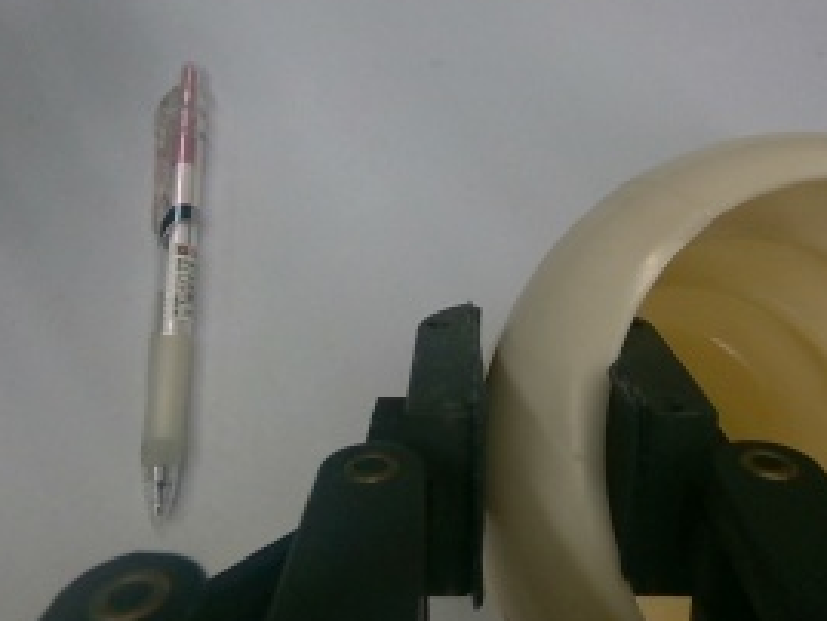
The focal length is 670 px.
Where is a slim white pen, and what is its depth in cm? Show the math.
Location: (179, 130)
Edge pixels: (160, 518), (184, 67)
Apparent size = √((184 - 160)² + (518 - 67)²) = 452 px
Real size ≈ 14.7 cm
Depth = focal length · real size / apparent size = 670 · 14.7 / 452 = 21.8 cm
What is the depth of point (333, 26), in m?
0.239
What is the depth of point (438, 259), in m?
0.218
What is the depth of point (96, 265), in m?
0.214
